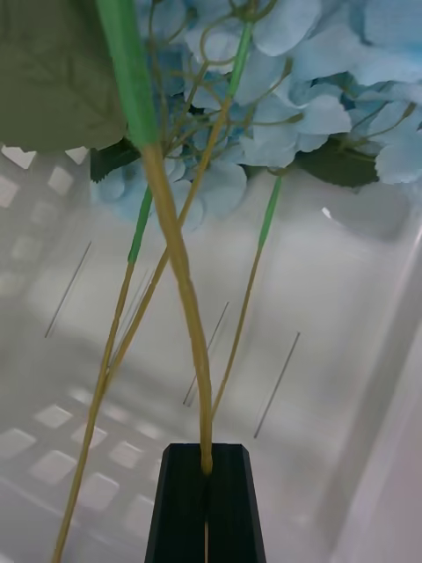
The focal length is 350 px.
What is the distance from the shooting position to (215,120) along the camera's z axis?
0.622 feet

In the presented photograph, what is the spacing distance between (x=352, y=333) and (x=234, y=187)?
0.126 m

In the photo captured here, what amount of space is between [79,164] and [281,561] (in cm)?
26.6

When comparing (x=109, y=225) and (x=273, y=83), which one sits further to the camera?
(x=109, y=225)

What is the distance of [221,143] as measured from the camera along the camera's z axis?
0.215m

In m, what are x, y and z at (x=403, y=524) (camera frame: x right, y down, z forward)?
(0.124, 0.155, 0.217)

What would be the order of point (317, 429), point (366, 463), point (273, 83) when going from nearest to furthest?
1. point (273, 83)
2. point (366, 463)
3. point (317, 429)

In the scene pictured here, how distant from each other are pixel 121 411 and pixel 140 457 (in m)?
0.034

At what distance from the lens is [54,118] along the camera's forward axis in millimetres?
165

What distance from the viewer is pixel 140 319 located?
9.25 inches

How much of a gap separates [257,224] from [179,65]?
107 mm

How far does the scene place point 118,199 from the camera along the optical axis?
238 millimetres

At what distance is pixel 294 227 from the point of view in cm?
23.7

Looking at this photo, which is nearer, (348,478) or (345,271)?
(348,478)

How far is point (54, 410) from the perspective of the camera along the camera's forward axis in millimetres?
211

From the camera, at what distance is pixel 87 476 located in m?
0.171

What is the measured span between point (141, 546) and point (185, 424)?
3.33 inches

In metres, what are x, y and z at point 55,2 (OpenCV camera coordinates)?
(-0.065, -0.118, 0.144)

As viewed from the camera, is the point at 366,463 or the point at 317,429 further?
the point at 317,429

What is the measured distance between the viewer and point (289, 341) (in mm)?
228

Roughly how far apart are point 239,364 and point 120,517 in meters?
0.109

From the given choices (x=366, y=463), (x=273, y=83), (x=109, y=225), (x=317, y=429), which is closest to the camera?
(x=273, y=83)

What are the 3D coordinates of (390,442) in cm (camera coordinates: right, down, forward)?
(10.0, 8.9, 18.8)
